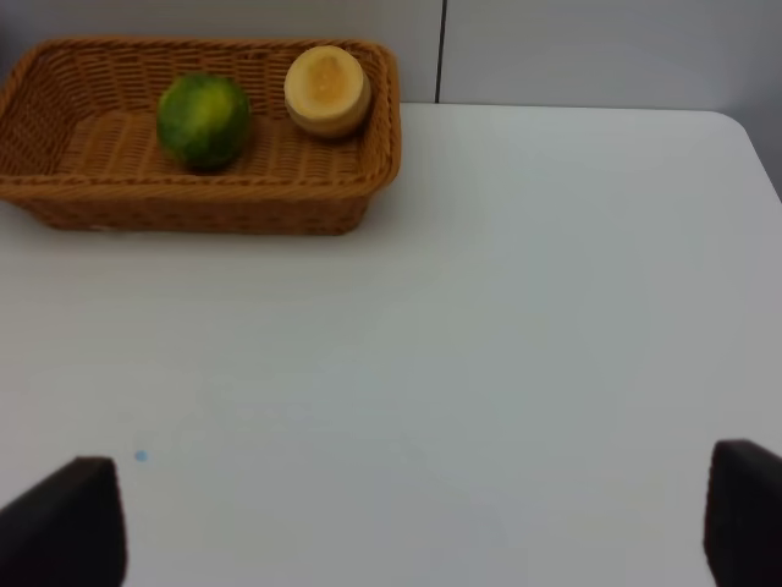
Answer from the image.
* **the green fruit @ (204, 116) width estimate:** 6.6 cm
